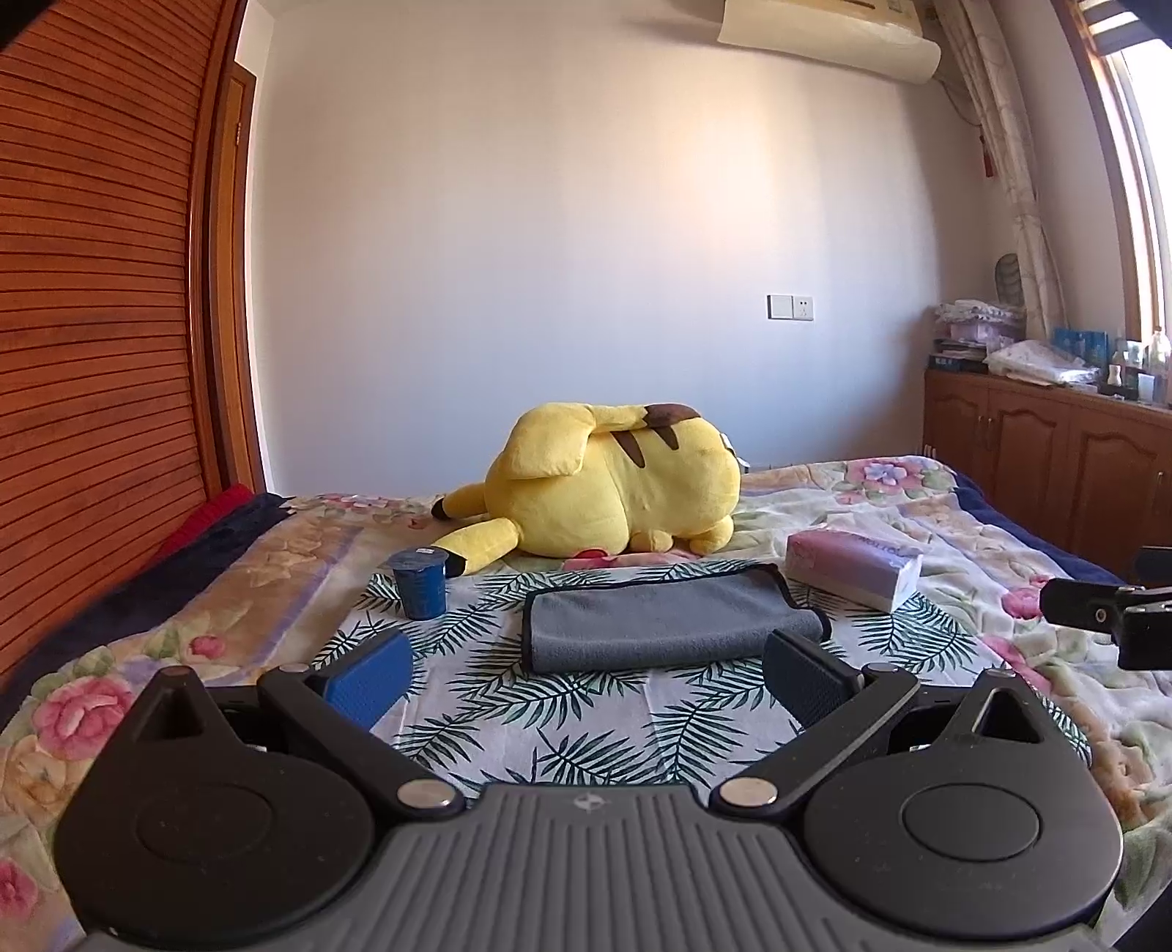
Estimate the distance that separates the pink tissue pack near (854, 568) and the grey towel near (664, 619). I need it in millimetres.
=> 232 millimetres
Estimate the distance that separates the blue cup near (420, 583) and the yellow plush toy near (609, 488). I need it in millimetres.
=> 327 millimetres
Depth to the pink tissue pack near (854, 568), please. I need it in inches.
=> 22.5 inches
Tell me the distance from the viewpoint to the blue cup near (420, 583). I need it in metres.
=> 0.569 metres
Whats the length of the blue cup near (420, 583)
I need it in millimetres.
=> 82 millimetres
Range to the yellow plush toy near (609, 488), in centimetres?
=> 79.2 centimetres
